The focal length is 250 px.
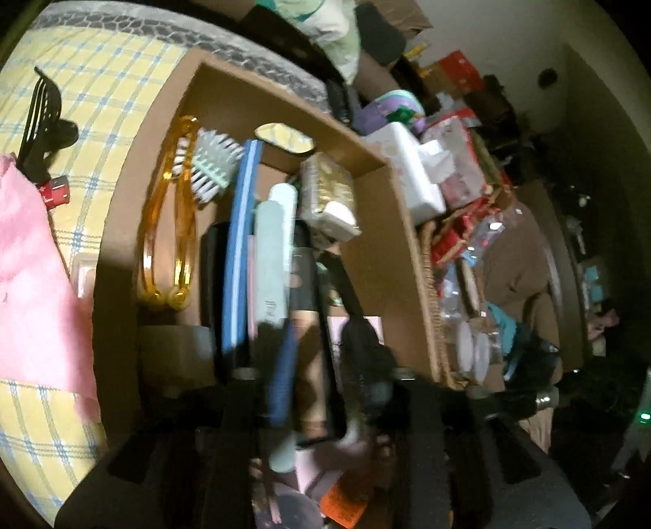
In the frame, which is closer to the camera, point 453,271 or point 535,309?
point 453,271

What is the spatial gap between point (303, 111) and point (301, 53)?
2.553 ft

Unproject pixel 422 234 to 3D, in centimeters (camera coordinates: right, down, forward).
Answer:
(14.5, -4.1, 34.9)

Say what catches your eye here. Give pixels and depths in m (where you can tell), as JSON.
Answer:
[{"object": "mint brush", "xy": [212, 162], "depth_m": 0.166}, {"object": "amber comb", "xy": [163, 228], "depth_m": 0.149}, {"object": "brown cardboard box", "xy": [285, 101], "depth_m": 0.166}, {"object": "gold tissue pack", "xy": [330, 195], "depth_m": 0.217}, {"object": "small oval mirror", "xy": [285, 138]}]

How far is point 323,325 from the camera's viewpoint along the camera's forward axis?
0.161m

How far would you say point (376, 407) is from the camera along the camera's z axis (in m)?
0.072

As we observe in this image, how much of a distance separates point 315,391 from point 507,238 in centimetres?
159.6

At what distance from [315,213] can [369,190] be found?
9.2 cm

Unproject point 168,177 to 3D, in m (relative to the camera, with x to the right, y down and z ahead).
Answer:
(-0.105, -0.057, 0.139)

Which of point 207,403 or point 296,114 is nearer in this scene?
point 207,403

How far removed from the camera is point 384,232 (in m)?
0.248

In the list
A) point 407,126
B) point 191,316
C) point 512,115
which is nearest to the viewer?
point 191,316

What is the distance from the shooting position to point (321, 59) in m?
0.691

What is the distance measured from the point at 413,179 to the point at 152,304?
360 millimetres

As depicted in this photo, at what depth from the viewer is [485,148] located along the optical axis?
1.337 ft

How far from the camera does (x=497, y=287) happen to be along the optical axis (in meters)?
1.276

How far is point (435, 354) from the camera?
0.203 meters

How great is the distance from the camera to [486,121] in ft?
5.199
